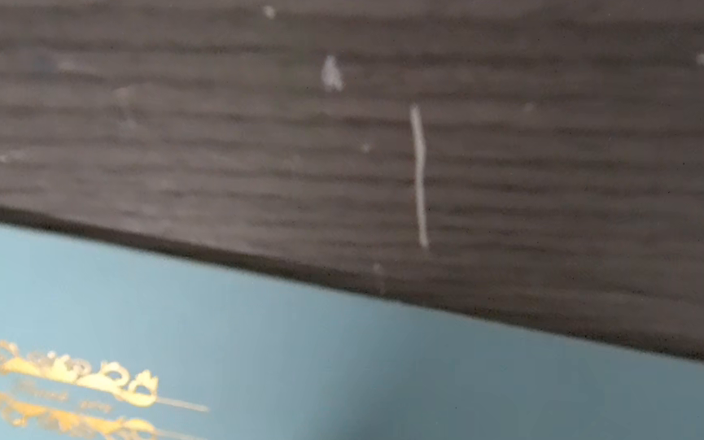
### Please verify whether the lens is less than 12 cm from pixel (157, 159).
Yes.

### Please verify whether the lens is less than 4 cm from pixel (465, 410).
No.

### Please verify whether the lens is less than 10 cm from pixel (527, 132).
Yes.

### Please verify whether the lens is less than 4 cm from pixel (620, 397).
No.

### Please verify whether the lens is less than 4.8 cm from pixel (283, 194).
No.

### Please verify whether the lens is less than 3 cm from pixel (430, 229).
No.

